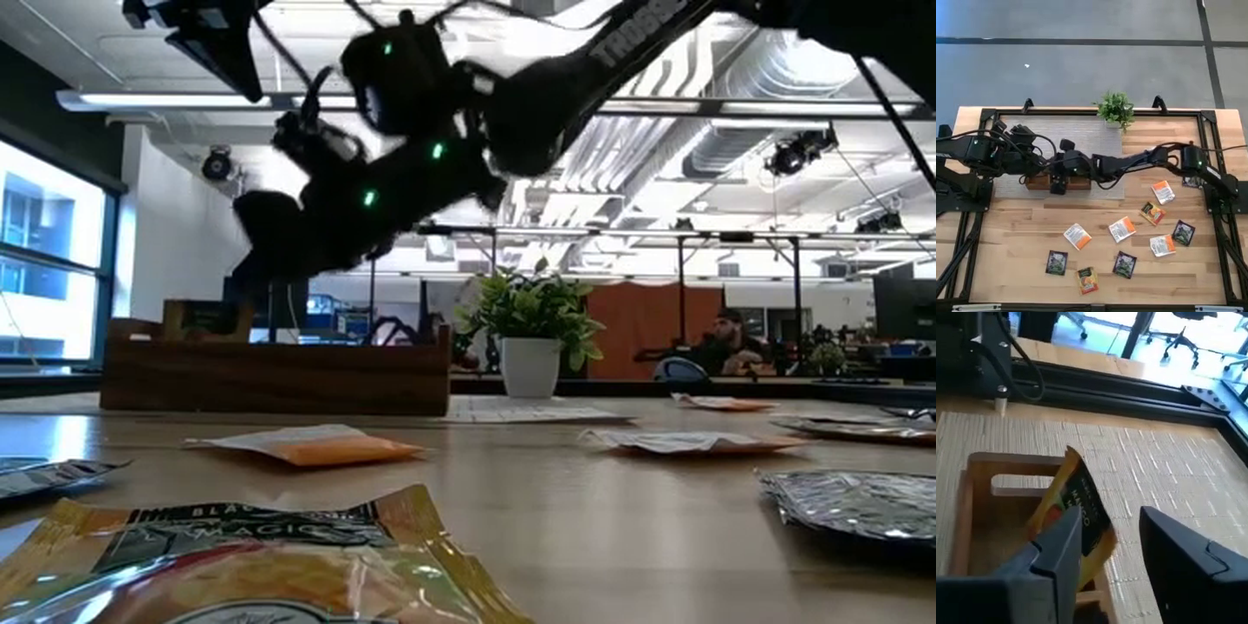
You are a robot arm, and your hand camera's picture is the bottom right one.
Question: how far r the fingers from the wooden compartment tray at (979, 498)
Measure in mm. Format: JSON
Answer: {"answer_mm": 111}

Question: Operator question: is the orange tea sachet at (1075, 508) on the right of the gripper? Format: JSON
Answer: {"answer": false}

